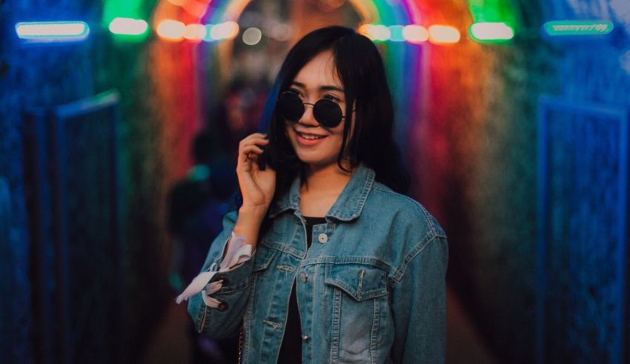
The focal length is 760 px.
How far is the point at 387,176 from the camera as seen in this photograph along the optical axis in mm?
2420

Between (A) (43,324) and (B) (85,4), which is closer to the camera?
(A) (43,324)

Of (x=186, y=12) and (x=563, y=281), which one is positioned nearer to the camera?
(x=563, y=281)

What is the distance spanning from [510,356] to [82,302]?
10.1 feet

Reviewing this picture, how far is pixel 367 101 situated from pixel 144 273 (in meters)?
4.41

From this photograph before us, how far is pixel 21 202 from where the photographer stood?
3043mm

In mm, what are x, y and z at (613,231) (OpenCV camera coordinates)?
(1262, 210, 3223)

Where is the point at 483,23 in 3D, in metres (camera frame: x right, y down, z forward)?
(1.22, -1.15, 5.50)

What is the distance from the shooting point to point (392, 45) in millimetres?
9109

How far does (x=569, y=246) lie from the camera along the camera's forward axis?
3.97 meters

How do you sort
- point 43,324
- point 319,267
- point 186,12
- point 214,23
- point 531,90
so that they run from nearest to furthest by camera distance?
1. point 319,267
2. point 43,324
3. point 531,90
4. point 186,12
5. point 214,23

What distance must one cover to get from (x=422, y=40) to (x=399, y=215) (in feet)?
17.8

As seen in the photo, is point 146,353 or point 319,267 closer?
point 319,267

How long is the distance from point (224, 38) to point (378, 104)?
36.7ft

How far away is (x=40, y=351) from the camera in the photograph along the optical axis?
10.5 ft

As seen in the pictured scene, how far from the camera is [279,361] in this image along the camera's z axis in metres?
2.25

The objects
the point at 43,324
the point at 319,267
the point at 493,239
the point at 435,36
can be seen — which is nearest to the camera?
the point at 319,267

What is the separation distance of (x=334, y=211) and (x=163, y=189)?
541cm

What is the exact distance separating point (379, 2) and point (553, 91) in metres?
4.68

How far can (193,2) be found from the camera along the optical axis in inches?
343

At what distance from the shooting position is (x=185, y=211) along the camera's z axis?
4.96 metres

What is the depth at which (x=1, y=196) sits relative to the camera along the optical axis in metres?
2.83

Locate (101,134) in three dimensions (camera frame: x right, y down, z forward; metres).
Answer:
(-1.25, -0.28, 4.45)
